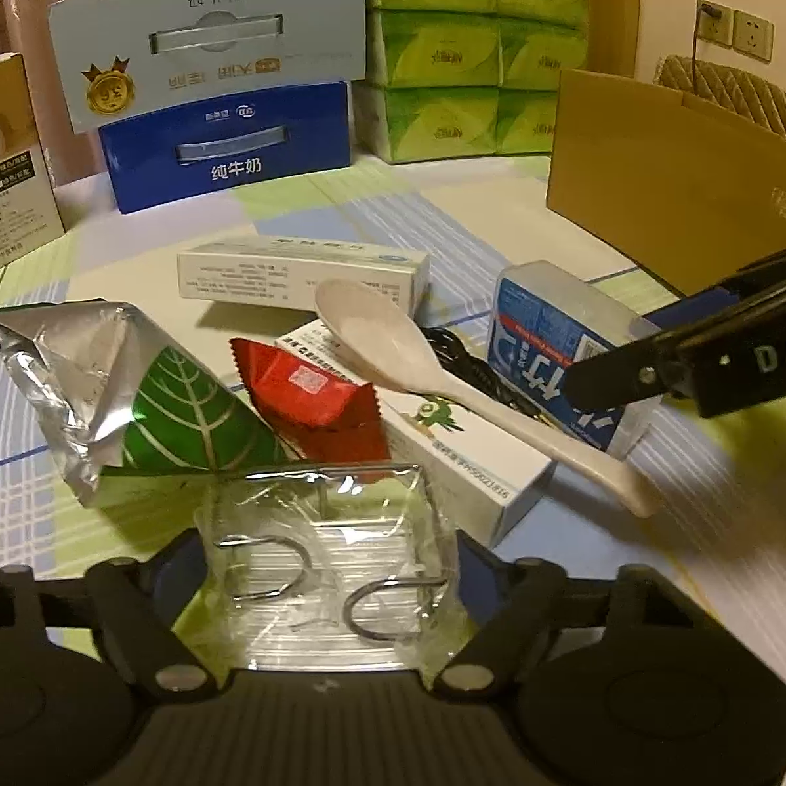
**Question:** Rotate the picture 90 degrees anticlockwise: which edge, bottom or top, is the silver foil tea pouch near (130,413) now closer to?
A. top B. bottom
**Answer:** B

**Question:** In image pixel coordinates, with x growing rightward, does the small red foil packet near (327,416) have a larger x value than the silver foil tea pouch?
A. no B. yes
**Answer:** B

